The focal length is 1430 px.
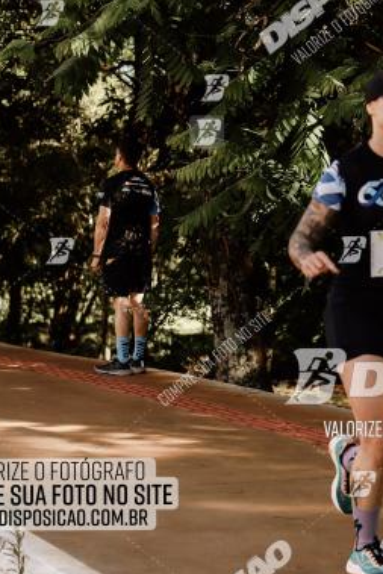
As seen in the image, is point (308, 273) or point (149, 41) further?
point (149, 41)

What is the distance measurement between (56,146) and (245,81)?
12.3 meters

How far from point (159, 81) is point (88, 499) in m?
6.36

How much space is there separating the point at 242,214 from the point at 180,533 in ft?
17.2

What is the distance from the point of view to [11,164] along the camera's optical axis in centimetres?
2463

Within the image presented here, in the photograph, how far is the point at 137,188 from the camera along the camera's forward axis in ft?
41.8

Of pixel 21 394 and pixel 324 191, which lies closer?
pixel 324 191

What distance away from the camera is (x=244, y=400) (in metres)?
12.5

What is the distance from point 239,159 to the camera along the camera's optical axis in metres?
11.9

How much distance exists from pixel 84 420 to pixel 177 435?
0.95 metres

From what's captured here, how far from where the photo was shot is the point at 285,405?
12.2 m

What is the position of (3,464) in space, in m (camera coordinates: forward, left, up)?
(9.07, 1.15, -1.09)

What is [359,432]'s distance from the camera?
20.7 ft

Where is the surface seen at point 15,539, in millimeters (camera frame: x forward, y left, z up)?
(7136, 846, -1219)

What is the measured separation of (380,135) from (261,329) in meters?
9.91

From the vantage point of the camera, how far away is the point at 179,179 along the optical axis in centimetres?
1276

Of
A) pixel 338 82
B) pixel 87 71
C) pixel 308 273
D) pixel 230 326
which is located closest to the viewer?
pixel 308 273

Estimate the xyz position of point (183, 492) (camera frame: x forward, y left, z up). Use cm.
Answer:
(835, 4, -118)

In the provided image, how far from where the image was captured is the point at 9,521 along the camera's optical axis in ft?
24.7

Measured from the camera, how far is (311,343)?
63.0 feet

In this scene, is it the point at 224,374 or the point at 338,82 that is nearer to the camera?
the point at 338,82

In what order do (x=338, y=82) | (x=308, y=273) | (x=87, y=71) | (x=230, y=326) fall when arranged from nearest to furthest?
(x=308, y=273) → (x=338, y=82) → (x=87, y=71) → (x=230, y=326)

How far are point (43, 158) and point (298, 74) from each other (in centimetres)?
1255
